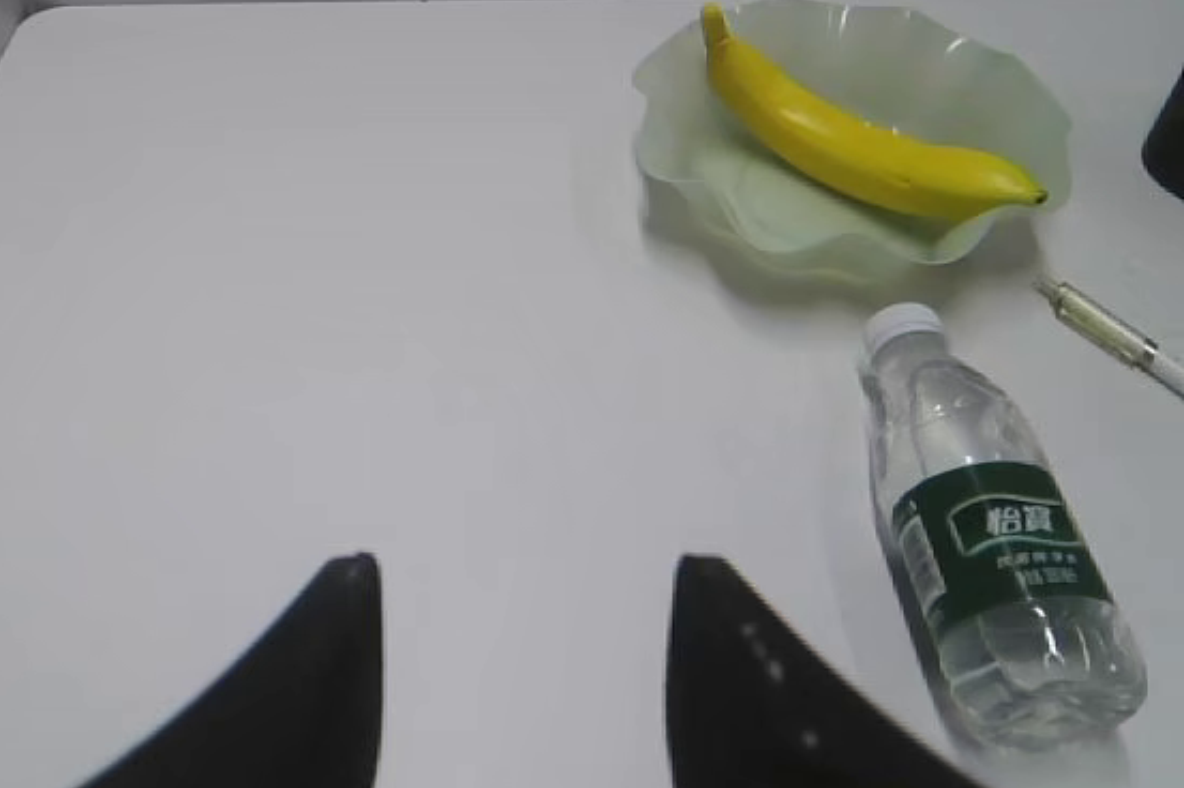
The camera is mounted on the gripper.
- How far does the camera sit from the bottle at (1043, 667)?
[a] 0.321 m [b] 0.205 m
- a
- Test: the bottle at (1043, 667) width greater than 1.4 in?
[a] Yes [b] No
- a
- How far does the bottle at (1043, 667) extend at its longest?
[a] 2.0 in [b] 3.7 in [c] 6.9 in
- c
